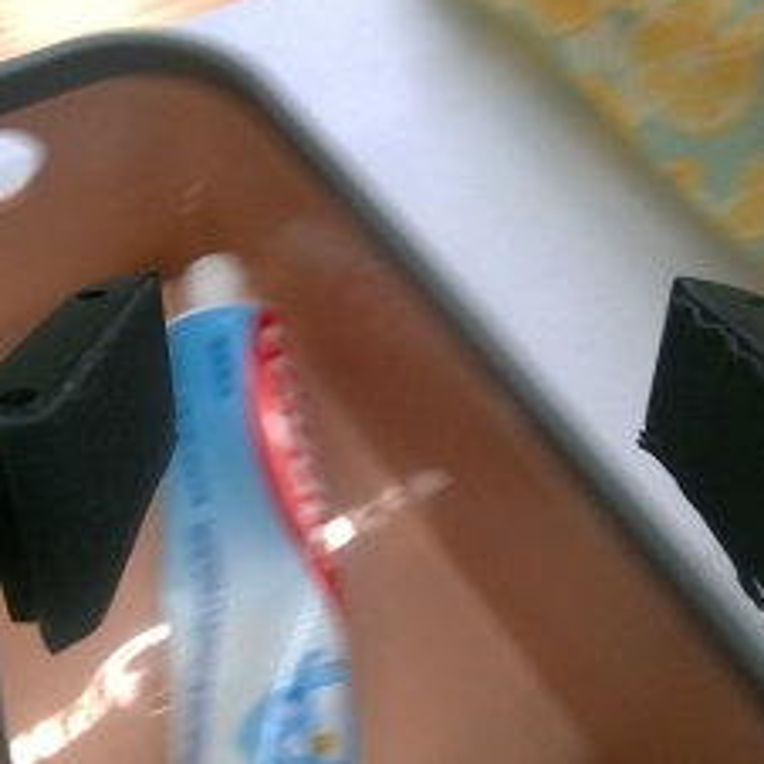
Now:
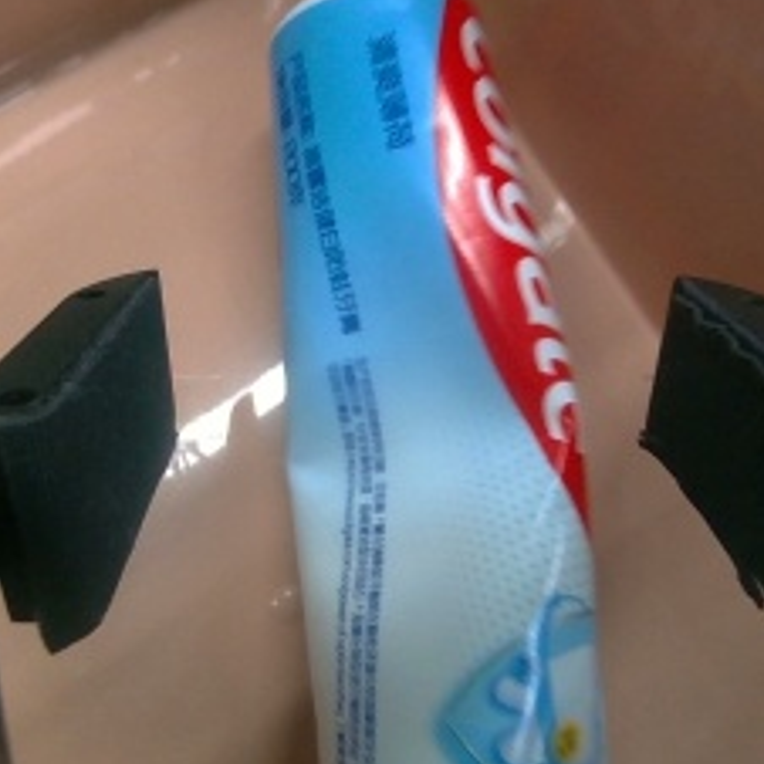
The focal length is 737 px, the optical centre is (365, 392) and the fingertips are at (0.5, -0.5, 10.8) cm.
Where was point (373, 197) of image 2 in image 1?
[212, 425]
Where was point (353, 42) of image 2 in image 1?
[203, 339]
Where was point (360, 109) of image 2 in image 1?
[205, 375]
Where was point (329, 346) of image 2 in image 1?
[188, 515]
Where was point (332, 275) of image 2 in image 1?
[189, 471]
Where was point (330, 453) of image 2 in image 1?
[185, 584]
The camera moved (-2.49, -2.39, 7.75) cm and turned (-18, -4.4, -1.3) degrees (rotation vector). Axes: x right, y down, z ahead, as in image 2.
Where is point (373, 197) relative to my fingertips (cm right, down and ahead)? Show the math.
In image 1: (212, 425)
Lens distortion: small
Corrected for the turn = (212, 425) rotated by (18, 4.4, 1.3) degrees = (268, 187)
Shift in x = 268 - 373 = -105 px
Pixels from centre = 268 - 365 = -97 px
Depth = (focal length × move right - pixels from centre × move ahead) / shift = (737 × (-2.49) - (-97) × 7.75) / (-105) = (-1835.13 - (-751.75)) / (-105) = -1083.38 / (-105) = 10.3 cm
Right of the camera = (x - centre x) × depth / focal length = (373 - 365) × 10.3 / 737 = 0.1 cm
Down from the camera = (y - centre y) × depth / focal length = (197 - 392) × 10.3 / 737 = -2.7 cm
From the fingertips = (right, down, depth) - fingertips = (0.1, -2.7, 10.3) - (0.5, -0.5, 10.8) = (-0.4, -2.2, -0.5) cm
If I closed now, would that point be between the fingertips? no
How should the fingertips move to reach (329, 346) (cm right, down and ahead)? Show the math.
In image 1: (188, 515)
Lens distortion: small
Corrected for the turn = (188, 515) rotated by (18, 4.4, 1.3) degrees = (248, 278)
Shift in x = 248 - 329 = -81 px
Pixels from centre = 248 - 365 = -117 px
Depth = (focal length × move right - pixels from centre × move ahead) / shift = (737 × (-2.49) - (-117) × 7.75) / (-81) = (-1835.13 - (-906.75)) / (-81) = -928.38 / (-81) = 11.5 cm
Right of the camera = (x - centre x) × depth / focal length = (329 - 365) × 11.5 / 737 = -0.6 cm
Down from the camera = (y - centre y) × depth / focal length = (346 - 392) × 11.5 / 737 = -0.7 cm
From the fingertips = (right, down, depth) - fingertips = (-0.6, -0.7, 11.5) - (0.5, -0.5, 10.8) = (-1.1, -0.2, 0.7) cm
If I closed now, would that point be between the fingertips? maybe
